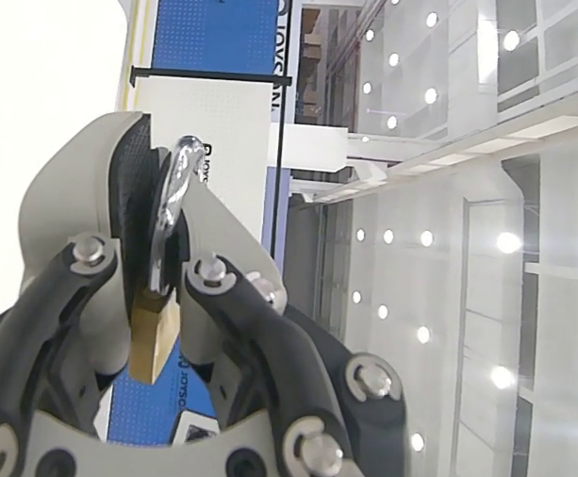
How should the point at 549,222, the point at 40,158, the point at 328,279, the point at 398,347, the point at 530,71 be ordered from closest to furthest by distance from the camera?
the point at 40,158 < the point at 530,71 < the point at 549,222 < the point at 398,347 < the point at 328,279

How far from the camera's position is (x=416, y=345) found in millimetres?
7446

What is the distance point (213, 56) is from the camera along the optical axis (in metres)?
3.135

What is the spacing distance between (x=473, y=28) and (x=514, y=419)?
471.6cm

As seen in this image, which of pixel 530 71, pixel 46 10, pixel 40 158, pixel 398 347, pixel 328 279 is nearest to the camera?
pixel 46 10

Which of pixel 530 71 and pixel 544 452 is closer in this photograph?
pixel 530 71

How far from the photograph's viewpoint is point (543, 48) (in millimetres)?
5314

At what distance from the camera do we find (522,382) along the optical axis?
20.960 feet

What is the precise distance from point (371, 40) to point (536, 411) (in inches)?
213.26

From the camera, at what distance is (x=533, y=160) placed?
6203 millimetres

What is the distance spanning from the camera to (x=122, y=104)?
9.619 feet

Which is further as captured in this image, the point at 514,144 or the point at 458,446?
the point at 458,446

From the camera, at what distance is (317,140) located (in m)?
6.809

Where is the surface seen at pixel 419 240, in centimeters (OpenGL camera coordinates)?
(187.0, 0.1, -747.2)

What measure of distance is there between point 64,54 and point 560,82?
5.933 m

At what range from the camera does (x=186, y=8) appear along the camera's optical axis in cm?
305.7

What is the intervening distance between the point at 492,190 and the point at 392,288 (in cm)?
217.7

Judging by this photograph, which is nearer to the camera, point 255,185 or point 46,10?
point 46,10

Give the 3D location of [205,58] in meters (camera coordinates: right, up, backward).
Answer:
(-0.574, 1.300, -3.134)

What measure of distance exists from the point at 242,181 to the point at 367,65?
5.157m

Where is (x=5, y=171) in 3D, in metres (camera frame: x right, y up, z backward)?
(-0.235, 0.052, -0.334)

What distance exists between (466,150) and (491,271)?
1562 mm

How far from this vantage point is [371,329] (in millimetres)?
8251
